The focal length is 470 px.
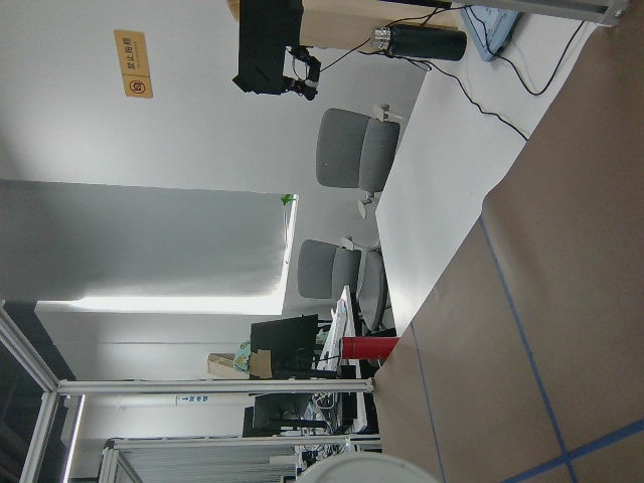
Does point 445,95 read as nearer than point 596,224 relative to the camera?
No

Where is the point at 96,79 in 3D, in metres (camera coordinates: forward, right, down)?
(2.636, -1.288, -0.908)

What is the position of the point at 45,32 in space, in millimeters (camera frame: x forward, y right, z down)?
(2407, -1442, -1078)

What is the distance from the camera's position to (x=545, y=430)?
0.629 m

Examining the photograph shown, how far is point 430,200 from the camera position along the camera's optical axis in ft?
4.326

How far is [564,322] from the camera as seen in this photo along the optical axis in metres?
0.600

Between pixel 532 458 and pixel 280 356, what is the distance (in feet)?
5.605

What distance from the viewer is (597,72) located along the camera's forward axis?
55.5 centimetres

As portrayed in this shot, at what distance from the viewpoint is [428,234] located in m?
1.326

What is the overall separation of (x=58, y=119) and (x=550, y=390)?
306.1 centimetres

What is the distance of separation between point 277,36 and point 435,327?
2.607 feet

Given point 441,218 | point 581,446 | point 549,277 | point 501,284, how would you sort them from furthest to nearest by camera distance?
1. point 441,218
2. point 501,284
3. point 549,277
4. point 581,446

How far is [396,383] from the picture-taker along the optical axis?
1229 millimetres

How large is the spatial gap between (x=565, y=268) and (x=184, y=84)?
2.557 m

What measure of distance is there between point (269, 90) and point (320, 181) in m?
1.355

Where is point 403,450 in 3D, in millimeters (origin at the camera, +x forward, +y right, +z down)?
(1161, 199, 525)

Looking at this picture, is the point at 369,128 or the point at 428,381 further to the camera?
the point at 369,128

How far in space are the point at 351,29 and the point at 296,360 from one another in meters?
1.605

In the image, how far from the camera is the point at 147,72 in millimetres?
2626

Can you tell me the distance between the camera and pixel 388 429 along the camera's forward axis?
1.282 m

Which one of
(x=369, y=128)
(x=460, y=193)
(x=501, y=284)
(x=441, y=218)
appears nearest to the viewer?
(x=501, y=284)

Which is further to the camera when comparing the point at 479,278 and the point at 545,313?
the point at 479,278

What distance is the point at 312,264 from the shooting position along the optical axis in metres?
3.215
